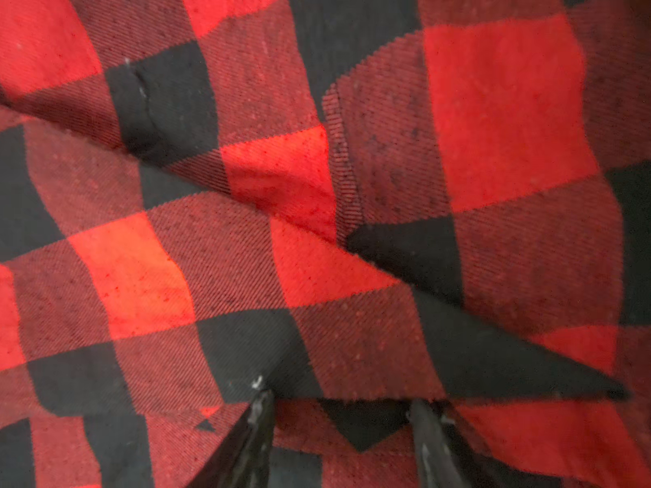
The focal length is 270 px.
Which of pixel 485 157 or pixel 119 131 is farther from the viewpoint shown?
pixel 119 131

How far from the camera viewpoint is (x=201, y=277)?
92 millimetres

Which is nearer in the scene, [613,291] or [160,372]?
[613,291]

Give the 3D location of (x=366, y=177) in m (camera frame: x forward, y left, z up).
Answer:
(0.083, -0.013, 0.019)

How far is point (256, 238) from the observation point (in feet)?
0.283

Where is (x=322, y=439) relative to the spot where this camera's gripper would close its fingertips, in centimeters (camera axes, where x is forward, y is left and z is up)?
(0.1, 0.5, -1.2)

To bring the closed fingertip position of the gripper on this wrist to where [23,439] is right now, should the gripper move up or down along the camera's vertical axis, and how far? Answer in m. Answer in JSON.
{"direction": "down", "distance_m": 0.028}

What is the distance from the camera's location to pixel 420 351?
0.082 m

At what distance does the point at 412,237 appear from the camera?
8.5cm

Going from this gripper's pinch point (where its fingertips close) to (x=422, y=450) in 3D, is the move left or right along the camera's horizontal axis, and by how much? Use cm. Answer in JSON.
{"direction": "right", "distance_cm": 2.5}

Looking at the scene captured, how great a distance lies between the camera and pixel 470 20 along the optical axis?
71mm

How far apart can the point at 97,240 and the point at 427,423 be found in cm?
11.8

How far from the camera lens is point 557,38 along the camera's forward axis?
2.73 inches

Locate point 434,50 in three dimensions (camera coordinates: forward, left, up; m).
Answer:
(0.073, -0.030, 0.049)

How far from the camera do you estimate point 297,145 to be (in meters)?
0.087

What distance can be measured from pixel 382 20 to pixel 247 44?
1.62 inches

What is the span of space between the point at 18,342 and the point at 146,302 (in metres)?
0.058

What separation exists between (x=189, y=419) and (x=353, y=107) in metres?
0.116

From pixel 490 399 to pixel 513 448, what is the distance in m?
0.015

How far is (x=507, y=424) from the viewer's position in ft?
0.268

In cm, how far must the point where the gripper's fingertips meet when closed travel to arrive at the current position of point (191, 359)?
5.2

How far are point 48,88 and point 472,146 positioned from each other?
0.147m

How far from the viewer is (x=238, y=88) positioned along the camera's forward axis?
0.089 meters

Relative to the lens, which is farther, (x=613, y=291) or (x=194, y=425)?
(x=194, y=425)

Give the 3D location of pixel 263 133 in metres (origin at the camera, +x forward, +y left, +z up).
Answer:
(0.089, 0.020, 0.033)
